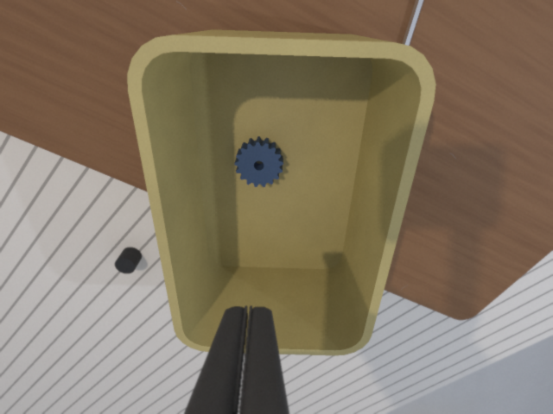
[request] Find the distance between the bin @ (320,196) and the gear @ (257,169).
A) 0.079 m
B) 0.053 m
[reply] B)
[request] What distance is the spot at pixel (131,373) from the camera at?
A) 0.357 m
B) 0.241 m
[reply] A)
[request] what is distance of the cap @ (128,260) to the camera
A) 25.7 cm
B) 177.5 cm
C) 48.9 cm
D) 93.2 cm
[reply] A)
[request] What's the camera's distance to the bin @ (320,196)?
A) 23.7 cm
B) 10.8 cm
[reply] A)
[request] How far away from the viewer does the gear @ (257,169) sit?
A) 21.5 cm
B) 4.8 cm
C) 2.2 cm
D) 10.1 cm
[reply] A)
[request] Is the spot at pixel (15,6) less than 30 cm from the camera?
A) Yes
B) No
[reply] A)
